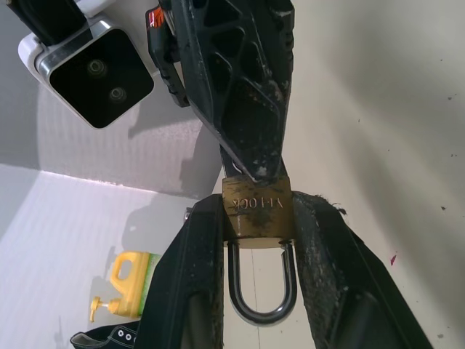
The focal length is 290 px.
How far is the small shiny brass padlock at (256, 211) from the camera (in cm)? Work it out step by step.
Actual size ≈ 2.0 cm
Opposite edges: (226, 212), (292, 210)
Size in the image = √((292 − 226)² + (212 − 210)²) = 66 px
Distance from the camera = focal length × actual size / size in the image = 290 × 2.0 / 66 = 8.8 cm
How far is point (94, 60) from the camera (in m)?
0.132
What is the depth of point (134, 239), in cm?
70.6
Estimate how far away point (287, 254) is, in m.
0.091
